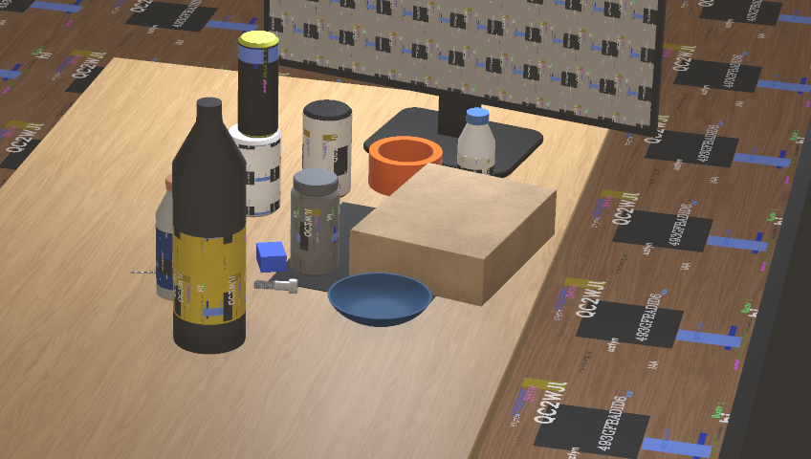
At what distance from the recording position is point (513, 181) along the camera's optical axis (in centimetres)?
389.6

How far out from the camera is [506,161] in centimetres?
409.7

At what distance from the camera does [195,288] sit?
3.54 meters

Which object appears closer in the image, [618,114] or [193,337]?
[193,337]

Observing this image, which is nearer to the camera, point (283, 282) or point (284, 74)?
point (283, 282)

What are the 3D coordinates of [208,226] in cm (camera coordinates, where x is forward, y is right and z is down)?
(350.1, -23.3, -0.4)

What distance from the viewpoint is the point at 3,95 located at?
19.830ft

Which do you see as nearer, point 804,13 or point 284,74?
point 284,74

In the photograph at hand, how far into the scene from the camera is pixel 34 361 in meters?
3.54

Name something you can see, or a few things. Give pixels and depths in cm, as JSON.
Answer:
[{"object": "monitor", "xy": [487, 61], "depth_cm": 408.8}, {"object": "can", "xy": [328, 140], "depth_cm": 394.6}]

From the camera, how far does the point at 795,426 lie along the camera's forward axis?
392.3cm

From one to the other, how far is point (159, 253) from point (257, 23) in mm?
2805

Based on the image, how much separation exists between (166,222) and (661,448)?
1.38 m

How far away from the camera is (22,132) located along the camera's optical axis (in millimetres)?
5874

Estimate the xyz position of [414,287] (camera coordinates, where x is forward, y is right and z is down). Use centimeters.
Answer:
(370.2, 1.1, 7.2)

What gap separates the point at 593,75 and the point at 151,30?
250.9 centimetres

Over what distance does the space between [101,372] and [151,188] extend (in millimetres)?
532

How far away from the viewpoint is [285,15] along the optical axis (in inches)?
165.04
